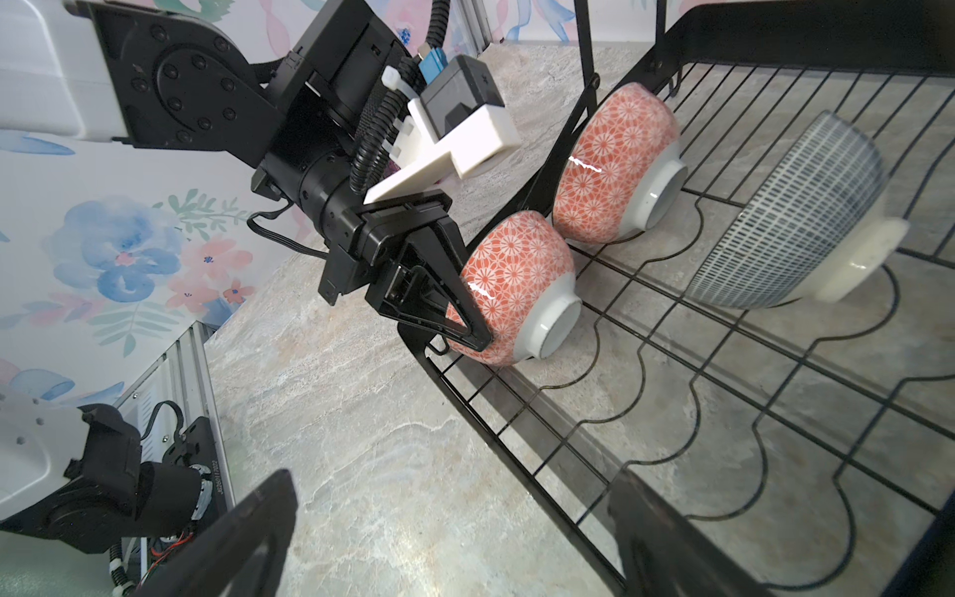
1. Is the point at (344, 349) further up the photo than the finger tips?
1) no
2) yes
2) yes
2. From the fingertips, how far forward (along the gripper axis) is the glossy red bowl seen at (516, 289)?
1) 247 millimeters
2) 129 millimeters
2) 129 millimeters
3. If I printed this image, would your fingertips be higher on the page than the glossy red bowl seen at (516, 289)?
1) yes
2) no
2) no
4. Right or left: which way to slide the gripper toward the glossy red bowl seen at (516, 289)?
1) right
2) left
1) right
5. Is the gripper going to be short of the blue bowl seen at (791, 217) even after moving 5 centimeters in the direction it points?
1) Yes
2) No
1) Yes
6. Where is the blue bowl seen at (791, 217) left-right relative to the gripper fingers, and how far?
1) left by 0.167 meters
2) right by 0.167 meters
2) right by 0.167 meters
